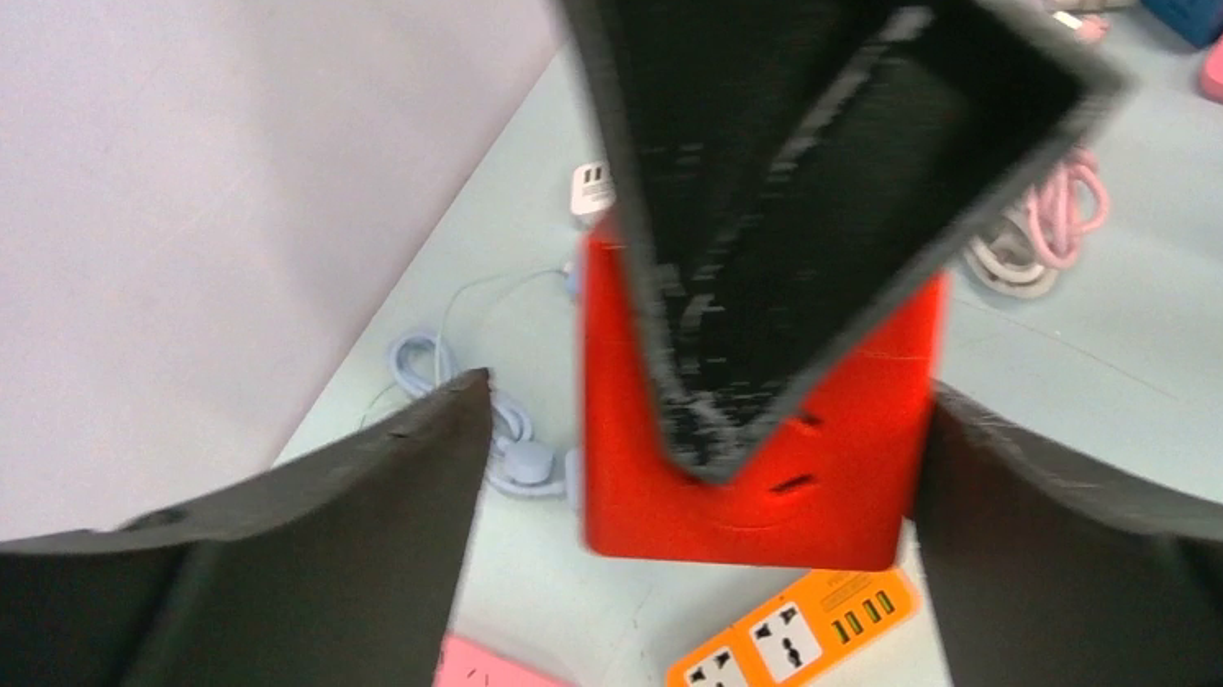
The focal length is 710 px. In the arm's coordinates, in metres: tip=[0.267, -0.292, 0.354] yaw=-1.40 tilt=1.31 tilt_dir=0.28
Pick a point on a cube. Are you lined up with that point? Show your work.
Cube: pixel (754, 459)
Where the gripper would land, going straight down: (691, 384)
Error right in the image ≈ 0.020 m
Error up in the image ≈ -0.021 m
Image right, in the arm's axes = (cos(yaw), sin(yaw)) = (cos(-1.40), sin(-1.40)) = (0.170, -0.985)
Image up, in the arm's axes = (-sin(yaw), cos(yaw)) = (0.985, 0.170)
Move = error right × image right + error up × image up = 0.020 × (0.170, -0.985) + (-0.021) × (0.985, 0.170) = (-0.017, -0.023) m
Target = tip + move = (0.267, -0.292) + (-0.017, -0.023) = (0.250, -0.315) m
Distance to move = √((-0.017)² + (-0.023)²) = 0.029 m
Lined up (within 0.02 m)? 0.029 ≥ 0.02, so no
